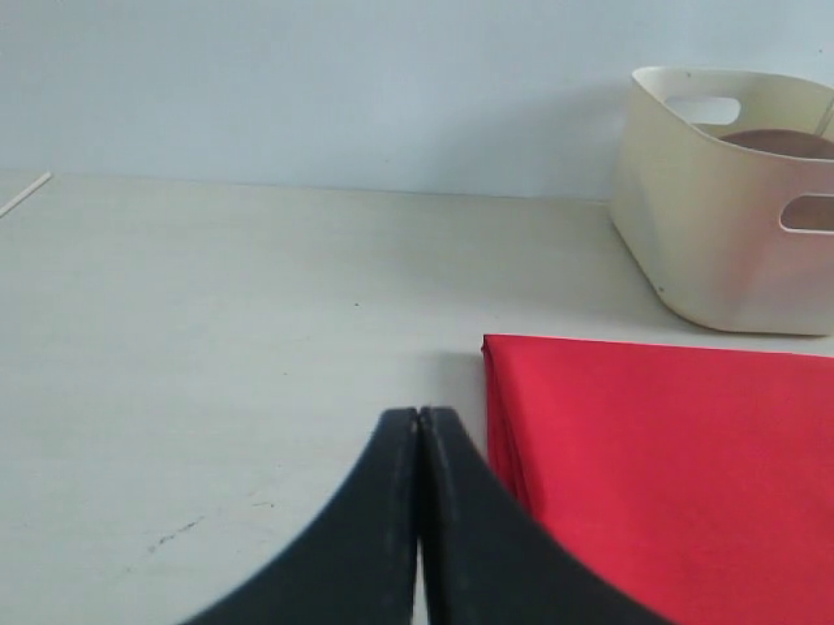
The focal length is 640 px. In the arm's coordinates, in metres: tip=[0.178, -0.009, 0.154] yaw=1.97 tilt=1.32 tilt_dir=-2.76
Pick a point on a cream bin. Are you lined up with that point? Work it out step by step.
Cream bin: at (730, 222)
Spot straight below the gripper: below the image
Offset right in the image ≈ 0.218 m
Offset up in the image ≈ 0.303 m
Image right, in the arm's axes = (cos(yaw), sin(yaw)) = (cos(1.97), sin(1.97)) = (-0.389, 0.921)
Image up, in the arm's axes = (-sin(yaw), cos(yaw)) = (-0.921, -0.389)
Move = offset right × image right + offset up × image up = 0.218 × (-0.389, 0.921) + 0.303 × (-0.921, -0.389) = (-0.364, 0.083) m
Goal = tip + move = (0.178, -0.009) + (-0.364, 0.083) = (-0.186, 0.074) m
Distance to move = √((-0.364)² + 0.083²) = 0.373 m
Lined up (within 0.02 m)? 0.373 ≥ 0.02, so no
